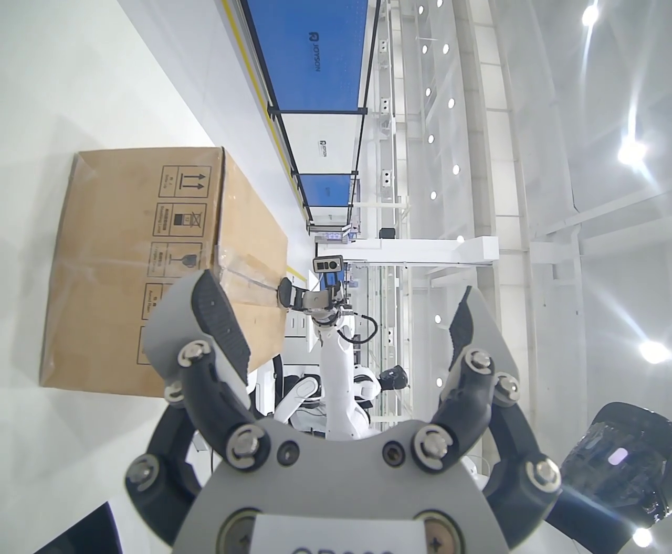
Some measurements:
Of the surface at [548, 211] and the surface at [590, 330], the camera is closer to the surface at [590, 330].
The estimated depth of the surface at [598, 291] from the camera is 3.31m.
For the surface at [178, 140] versus the surface at [562, 63], the deeper object is the surface at [562, 63].
Comparing the surface at [521, 59] and the surface at [536, 522], the smaller distance from the camera belongs to the surface at [536, 522].
The straight-line distance between the surface at [178, 140] and the surface at [521, 59] is 6.27m.
The surface at [536, 522] and the surface at [590, 330] sit about 4.99m from each other.
The estimated distance from the surface at [548, 211] to the surface at [598, 291] is 1.49m.
